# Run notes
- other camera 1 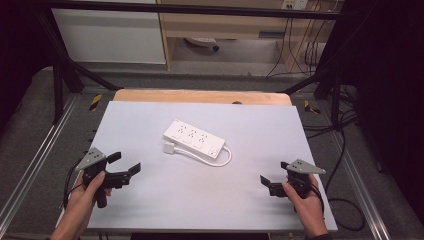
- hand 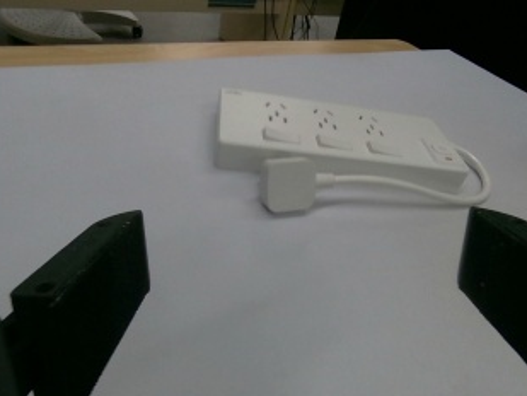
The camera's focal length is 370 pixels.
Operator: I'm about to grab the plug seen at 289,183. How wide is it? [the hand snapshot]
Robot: about 3.8 cm
